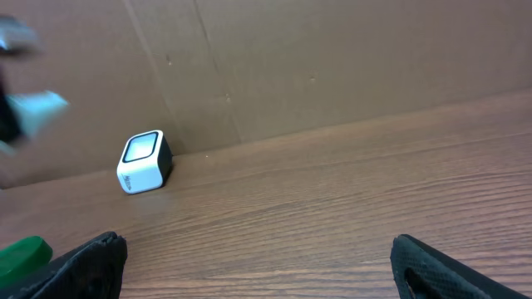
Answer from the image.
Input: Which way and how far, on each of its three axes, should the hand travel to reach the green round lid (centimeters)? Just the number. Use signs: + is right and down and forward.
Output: -27.7, 17.1, 15.9
